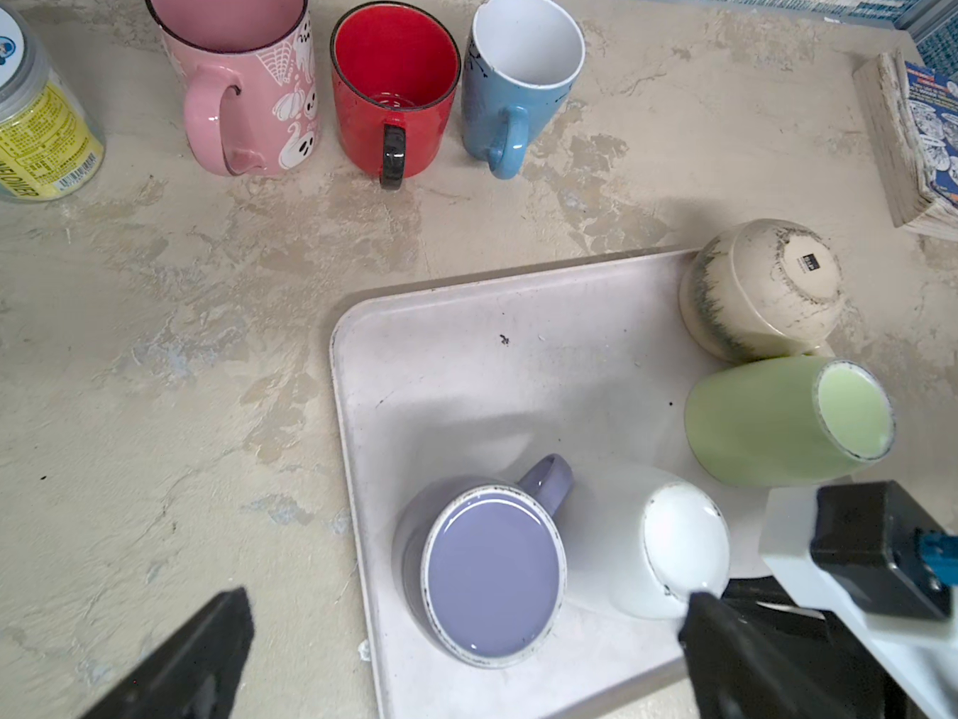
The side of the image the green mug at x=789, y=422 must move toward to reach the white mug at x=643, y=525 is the left.
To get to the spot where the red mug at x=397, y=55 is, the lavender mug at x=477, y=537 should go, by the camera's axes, 0.059m to the left, 0.286m up and 0.136m forward.
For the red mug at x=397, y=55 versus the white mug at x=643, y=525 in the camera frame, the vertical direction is up.
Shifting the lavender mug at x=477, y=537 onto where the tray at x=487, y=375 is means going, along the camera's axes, 0.010m to the right, 0.058m up and 0.116m forward.
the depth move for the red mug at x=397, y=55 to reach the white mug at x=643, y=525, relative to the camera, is closer
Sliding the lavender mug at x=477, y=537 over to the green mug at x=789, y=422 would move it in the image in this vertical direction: up.
